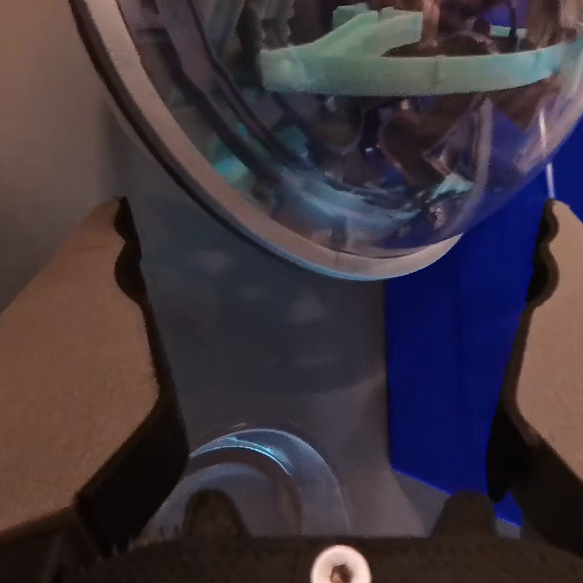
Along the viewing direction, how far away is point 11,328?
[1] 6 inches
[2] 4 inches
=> [2]
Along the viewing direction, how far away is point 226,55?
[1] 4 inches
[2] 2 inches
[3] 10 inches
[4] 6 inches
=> [1]
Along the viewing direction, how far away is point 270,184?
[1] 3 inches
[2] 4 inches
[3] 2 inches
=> [2]
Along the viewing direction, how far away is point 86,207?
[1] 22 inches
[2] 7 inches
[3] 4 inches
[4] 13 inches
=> [2]
